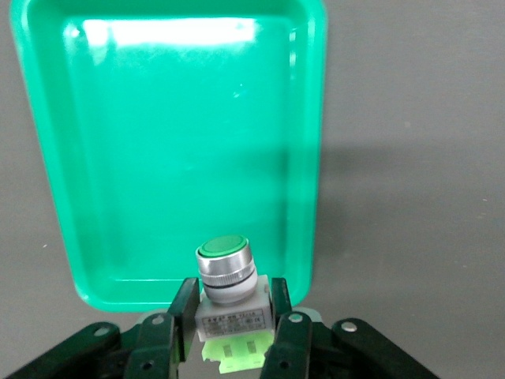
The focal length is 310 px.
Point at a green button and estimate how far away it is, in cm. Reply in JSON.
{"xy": [222, 246], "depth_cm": 14.4}
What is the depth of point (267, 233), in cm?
34.9
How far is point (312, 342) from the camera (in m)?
0.107
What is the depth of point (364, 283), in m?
0.375
